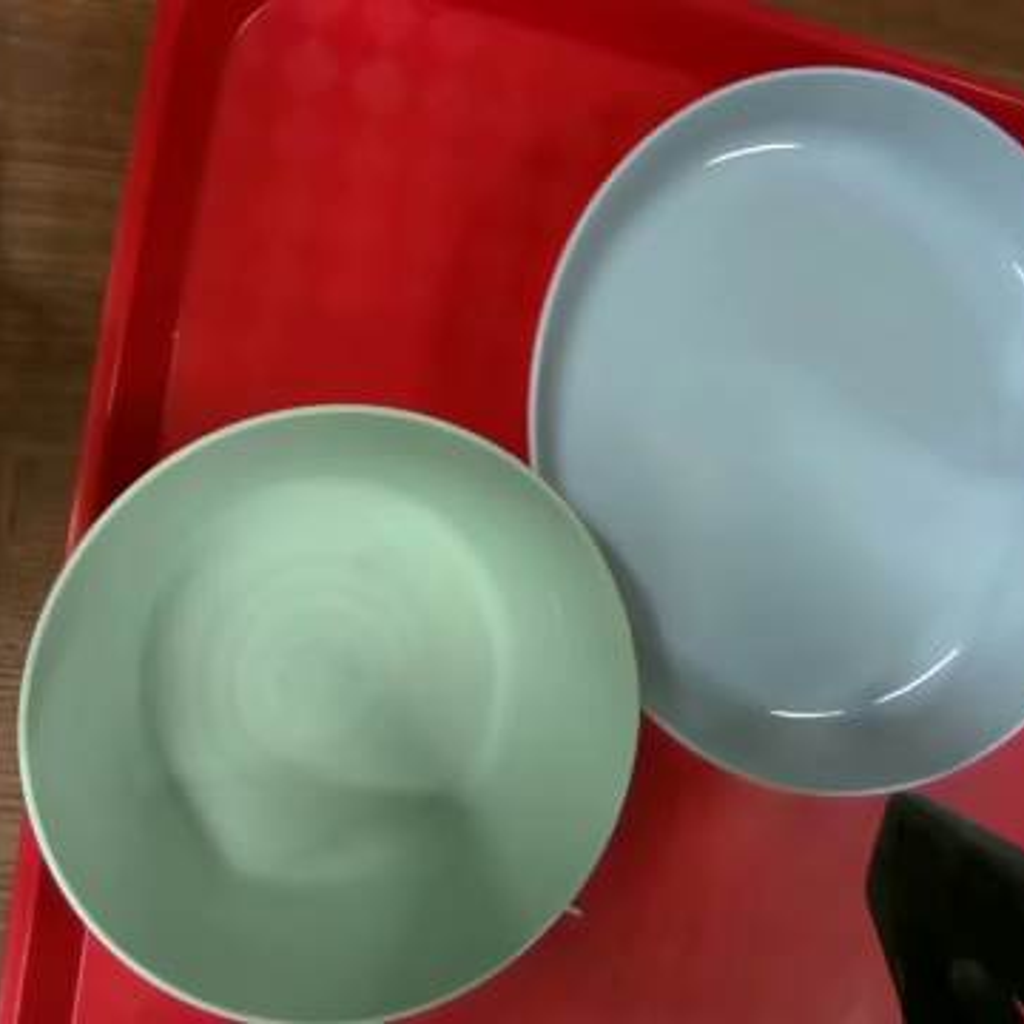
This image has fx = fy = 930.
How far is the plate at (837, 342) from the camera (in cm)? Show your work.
Real size ≈ 18.3 cm
Edge pixels: (700, 100), (995, 744)
Size in the image = √((995 - 700)² + (744 - 100)²) = 708 px
Depth = focal length × real size / size in the image = 930 × 18.3 / 708 = 24.0 cm
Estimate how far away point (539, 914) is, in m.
0.188
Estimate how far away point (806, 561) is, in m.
0.254
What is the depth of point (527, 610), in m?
0.221
